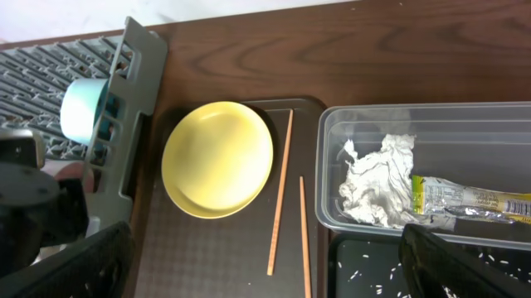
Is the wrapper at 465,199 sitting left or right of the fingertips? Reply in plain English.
Hmm, right.
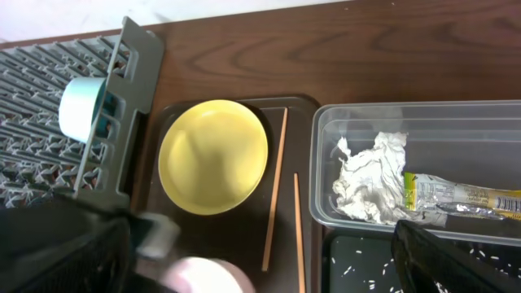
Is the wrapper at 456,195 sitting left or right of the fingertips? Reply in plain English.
Hmm, right.
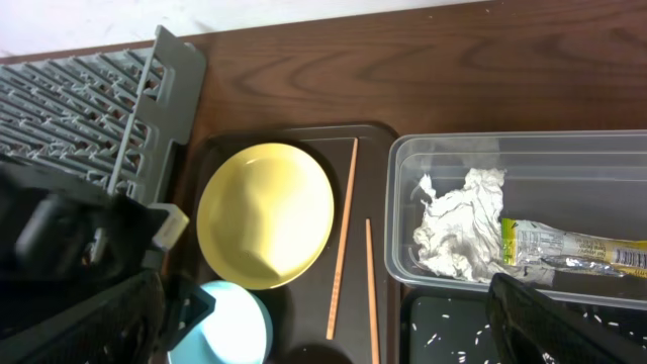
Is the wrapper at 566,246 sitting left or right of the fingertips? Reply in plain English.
Hmm, right.
